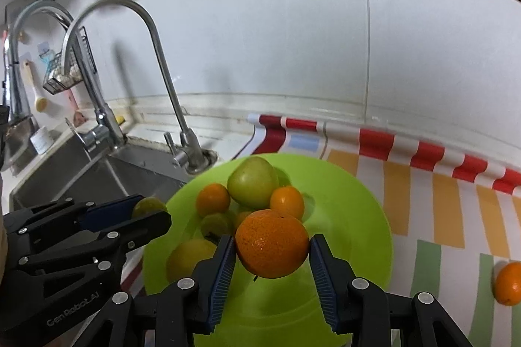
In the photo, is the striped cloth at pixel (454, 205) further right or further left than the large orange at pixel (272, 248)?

Right

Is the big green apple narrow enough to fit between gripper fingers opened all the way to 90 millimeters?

Yes

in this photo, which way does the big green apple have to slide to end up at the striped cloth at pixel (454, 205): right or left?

Right

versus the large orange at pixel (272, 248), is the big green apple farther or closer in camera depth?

Farther

